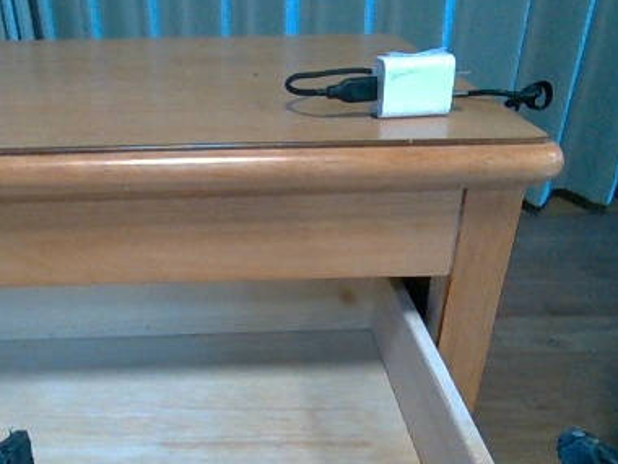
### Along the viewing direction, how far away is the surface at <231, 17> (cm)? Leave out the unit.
140.5

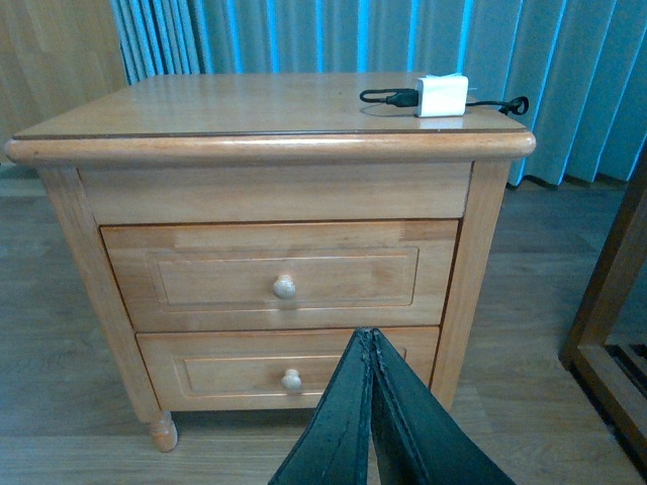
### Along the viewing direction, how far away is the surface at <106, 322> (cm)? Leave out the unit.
47.2

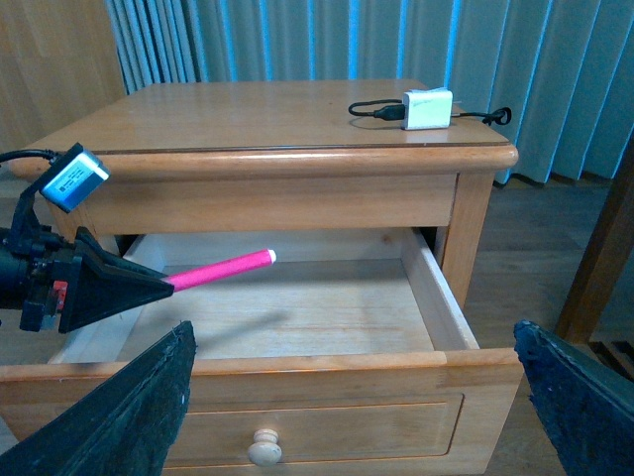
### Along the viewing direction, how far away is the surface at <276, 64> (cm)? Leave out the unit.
134.0

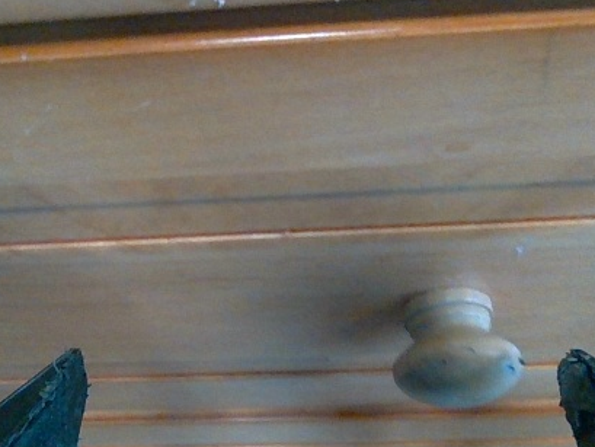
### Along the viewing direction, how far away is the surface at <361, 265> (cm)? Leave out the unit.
10.7

